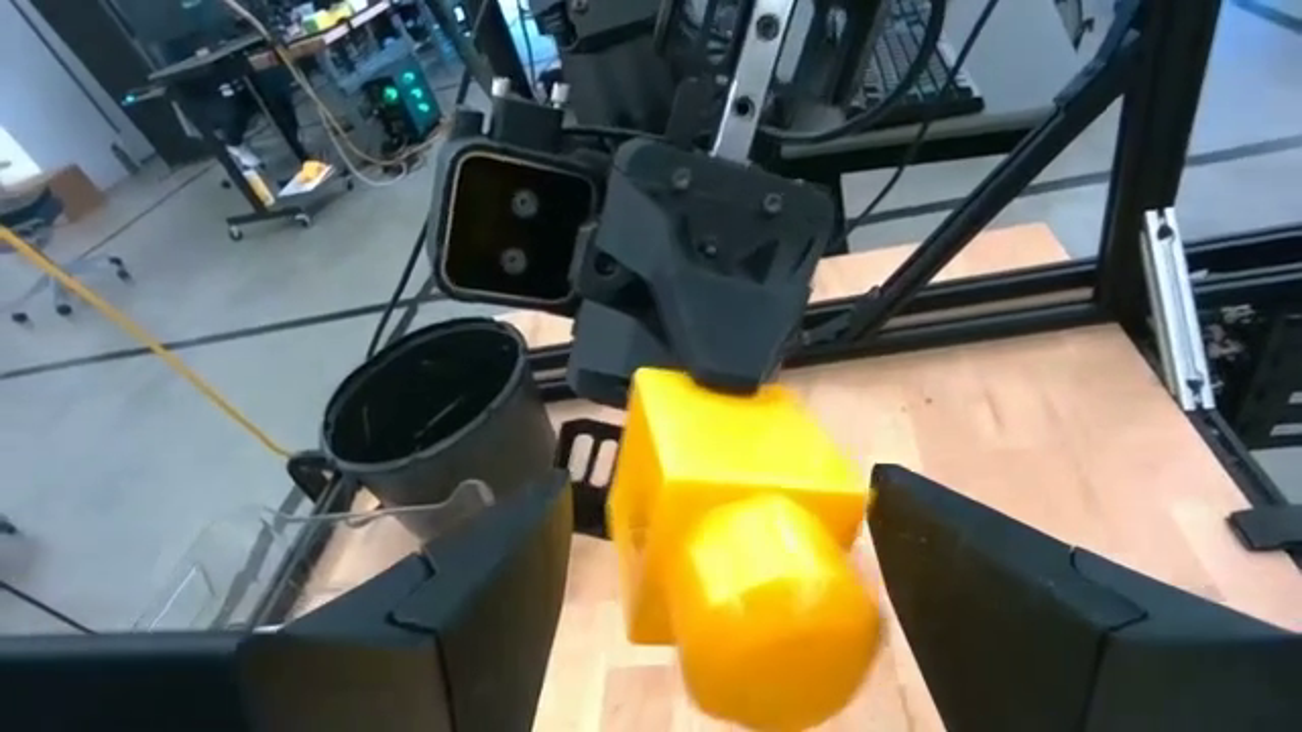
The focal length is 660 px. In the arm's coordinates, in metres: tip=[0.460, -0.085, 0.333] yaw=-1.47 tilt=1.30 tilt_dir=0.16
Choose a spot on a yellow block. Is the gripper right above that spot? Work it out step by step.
Yellow block: at (733, 509)
Spot straight below the gripper: (716, 487)
Gap right in the picture ≈ 0.003 m
Gap up in the picture ≈ -0.011 m
Picture right, in the arm's axes = (cos(yaw), sin(yaw)) = (cos(-1.47), sin(-1.47)) = (0.101, -0.995)
Picture up, in the arm's axes = (-sin(yaw), cos(yaw)) = (0.995, 0.101)
Move = gap right · picture right + gap up · picture up = 0.003 · (0.101, -0.995) + (-0.011) · (0.995, 0.101) = (-0.011, -0.004) m
Target = tip + move = (0.460, -0.085) + (-0.011, -0.004) = (0.449, -0.089) m
Distance to move = √((-0.011)² + (-0.004)²) = 0.012 m
Lined up (within 0.02 m)? 0.012 < 0.02, so yes
